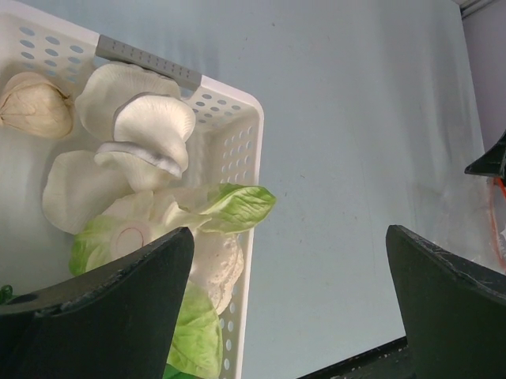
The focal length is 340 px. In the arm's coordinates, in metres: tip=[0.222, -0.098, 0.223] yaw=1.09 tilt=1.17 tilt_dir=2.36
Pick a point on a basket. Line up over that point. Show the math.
Basket: pixel (11, 248)
Where the gripper would land: (157, 248)
Gap right in the picture ~ -0.109 m
Gap up in the picture ~ -0.003 m
Picture right, in the arm's axes = (cos(yaw), sin(yaw)) = (cos(1.09), sin(1.09)) = (0.462, 0.887)
Picture up, in the arm's axes = (-sin(yaw), cos(yaw)) = (-0.887, 0.462)
Move = gap right * picture right + gap up * picture up = -0.109 * (0.462, 0.887) + (-0.003) * (-0.887, 0.462) = (-0.048, -0.098) m
Target = tip + move = (0.222, -0.098) + (-0.048, -0.098) = (0.174, -0.196) m
Distance to move = sqrt((-0.048)**2 + (-0.098)**2) = 0.109 m
Lined up already (within 0.02 m)? 0.109 >= 0.02, so no
